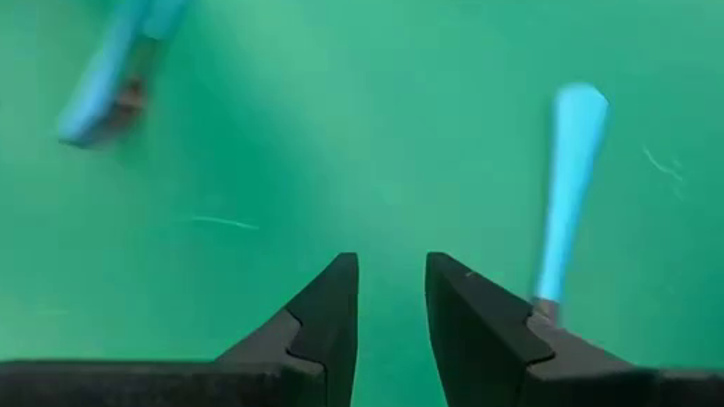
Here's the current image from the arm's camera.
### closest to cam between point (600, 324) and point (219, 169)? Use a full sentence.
Weighing point (600, 324) against point (219, 169) for camera distance, the nearer is point (600, 324).

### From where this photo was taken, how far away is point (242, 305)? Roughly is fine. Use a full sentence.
As far as I can tell, point (242, 305) is 22cm from the camera.

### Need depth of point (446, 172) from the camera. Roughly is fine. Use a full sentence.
The depth of point (446, 172) is 22cm.

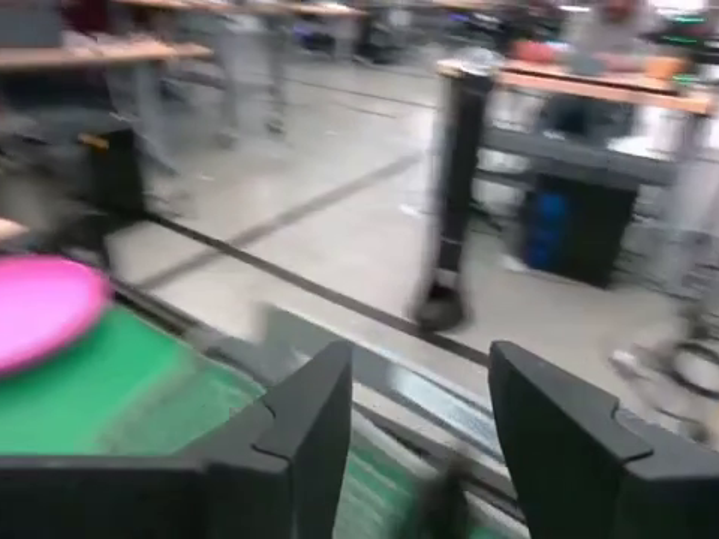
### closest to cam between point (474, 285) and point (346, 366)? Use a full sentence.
Weighing point (474, 285) against point (346, 366) for camera distance, the nearer is point (346, 366).

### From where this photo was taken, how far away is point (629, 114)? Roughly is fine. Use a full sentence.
As far as I can tell, point (629, 114) is 236cm from the camera.

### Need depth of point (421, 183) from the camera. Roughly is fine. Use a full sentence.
The depth of point (421, 183) is 336cm.

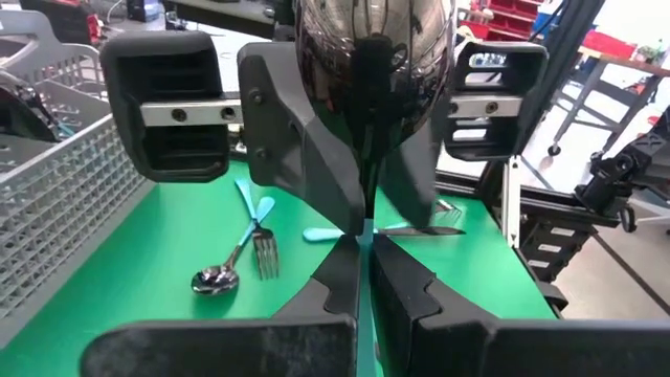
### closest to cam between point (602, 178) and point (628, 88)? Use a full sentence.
Weighing point (602, 178) against point (628, 88) for camera distance, the nearer is point (602, 178).

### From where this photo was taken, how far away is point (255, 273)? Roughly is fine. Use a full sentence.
As far as I can tell, point (255, 273) is 37cm from the camera.

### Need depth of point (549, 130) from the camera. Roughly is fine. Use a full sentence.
The depth of point (549, 130) is 357cm.

